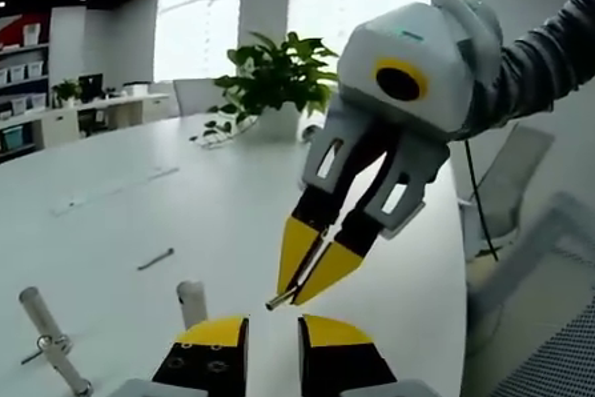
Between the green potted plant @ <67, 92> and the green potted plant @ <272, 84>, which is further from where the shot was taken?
The green potted plant @ <67, 92> is more distant.

